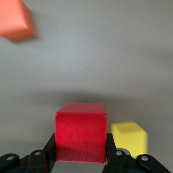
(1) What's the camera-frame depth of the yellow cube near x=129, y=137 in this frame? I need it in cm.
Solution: The camera is 23.8 centimeters from the yellow cube near x=129, y=137.
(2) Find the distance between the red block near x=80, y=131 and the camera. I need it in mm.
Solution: 130 millimeters.
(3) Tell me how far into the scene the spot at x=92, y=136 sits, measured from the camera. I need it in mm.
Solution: About 130 millimeters from the camera.
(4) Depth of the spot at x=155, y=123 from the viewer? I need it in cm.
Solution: 29.5 centimeters or so.
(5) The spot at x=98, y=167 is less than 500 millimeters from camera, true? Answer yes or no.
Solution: Yes.
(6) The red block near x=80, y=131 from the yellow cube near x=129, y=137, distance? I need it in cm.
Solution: Roughly 14.2 centimeters.
